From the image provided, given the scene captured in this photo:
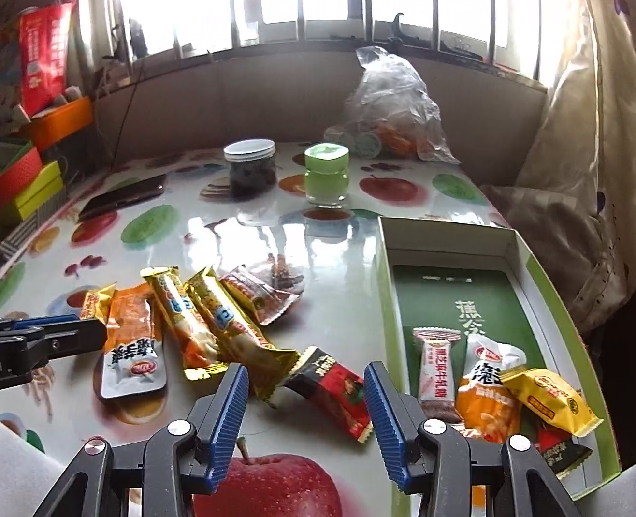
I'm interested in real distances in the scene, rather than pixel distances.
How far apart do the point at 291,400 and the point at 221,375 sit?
0.162 feet

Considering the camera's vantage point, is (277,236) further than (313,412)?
Yes

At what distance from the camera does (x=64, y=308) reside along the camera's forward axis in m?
0.22

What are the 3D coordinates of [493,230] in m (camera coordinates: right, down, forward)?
(0.171, -0.031, 0.253)

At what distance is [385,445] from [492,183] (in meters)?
0.72

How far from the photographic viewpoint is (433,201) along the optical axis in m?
0.37

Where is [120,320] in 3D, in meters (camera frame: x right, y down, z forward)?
(-0.165, 0.048, 0.205)

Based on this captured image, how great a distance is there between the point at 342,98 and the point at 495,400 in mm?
589

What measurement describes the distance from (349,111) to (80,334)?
497mm

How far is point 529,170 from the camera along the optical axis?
543 mm

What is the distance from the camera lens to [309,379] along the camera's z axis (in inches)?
6.23

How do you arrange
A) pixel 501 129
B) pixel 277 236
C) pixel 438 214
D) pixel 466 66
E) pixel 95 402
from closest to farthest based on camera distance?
pixel 95 402 < pixel 277 236 < pixel 438 214 < pixel 466 66 < pixel 501 129

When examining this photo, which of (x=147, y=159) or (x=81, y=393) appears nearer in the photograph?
(x=81, y=393)

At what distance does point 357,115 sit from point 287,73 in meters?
0.20

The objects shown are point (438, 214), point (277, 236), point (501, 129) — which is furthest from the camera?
point (501, 129)

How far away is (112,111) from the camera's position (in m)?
0.54

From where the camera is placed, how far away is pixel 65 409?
0.466 feet

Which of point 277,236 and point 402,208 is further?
point 402,208

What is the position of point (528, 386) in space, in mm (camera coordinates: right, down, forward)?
(133, 74, 138)

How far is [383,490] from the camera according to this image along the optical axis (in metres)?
0.12

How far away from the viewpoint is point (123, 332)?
19.6cm

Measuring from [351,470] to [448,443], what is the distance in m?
0.10

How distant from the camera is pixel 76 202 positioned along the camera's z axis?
44.5 cm
